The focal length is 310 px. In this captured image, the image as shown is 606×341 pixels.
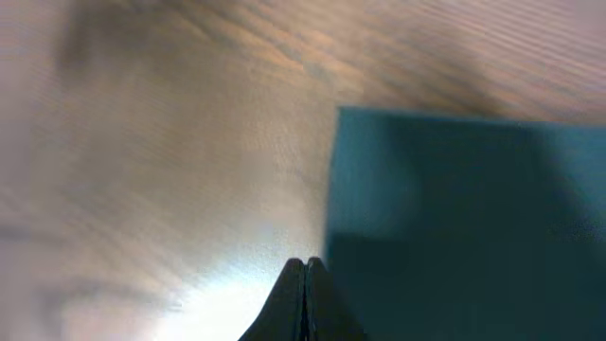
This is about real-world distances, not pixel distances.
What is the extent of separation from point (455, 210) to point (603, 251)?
8.7 cm

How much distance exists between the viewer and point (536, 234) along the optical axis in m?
0.19

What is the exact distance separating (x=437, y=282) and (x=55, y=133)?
0.30 m

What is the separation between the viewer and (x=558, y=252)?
187 mm

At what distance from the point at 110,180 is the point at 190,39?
0.426ft

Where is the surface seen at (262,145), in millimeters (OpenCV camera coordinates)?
(-27, -17, 226)

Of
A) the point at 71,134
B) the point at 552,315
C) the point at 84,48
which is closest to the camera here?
the point at 552,315

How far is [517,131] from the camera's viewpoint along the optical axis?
0.683 ft

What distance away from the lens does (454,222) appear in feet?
0.65

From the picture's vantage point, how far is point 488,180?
20.2 centimetres

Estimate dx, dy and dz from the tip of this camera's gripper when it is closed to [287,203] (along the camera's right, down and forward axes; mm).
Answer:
(-9, -11, 119)

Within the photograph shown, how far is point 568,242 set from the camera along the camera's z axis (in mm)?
188

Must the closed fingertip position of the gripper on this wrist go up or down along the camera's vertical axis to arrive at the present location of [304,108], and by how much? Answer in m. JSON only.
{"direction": "up", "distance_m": 0.081}

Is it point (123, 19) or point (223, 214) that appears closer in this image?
point (223, 214)

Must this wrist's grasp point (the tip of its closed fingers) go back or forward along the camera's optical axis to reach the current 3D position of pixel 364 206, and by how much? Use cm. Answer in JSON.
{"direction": "forward", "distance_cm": 11.1}

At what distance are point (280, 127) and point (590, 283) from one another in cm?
21.7

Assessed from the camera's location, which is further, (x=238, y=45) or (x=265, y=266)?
(x=238, y=45)

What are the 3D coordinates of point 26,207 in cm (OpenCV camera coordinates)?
(-20.1, 2.9, 22.4)

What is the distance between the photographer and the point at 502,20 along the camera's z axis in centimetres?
24.3

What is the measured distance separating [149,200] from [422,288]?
0.19m

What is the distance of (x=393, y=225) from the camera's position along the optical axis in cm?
20.1

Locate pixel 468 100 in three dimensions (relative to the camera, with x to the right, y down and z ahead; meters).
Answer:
(0.125, -0.051, 0.226)

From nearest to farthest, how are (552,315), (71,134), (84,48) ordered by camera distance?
1. (552,315)
2. (71,134)
3. (84,48)

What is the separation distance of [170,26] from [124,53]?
0.04m

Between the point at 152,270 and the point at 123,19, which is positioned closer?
the point at 152,270

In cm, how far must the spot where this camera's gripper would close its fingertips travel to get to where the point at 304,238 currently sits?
11.3

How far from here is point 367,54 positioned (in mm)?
241
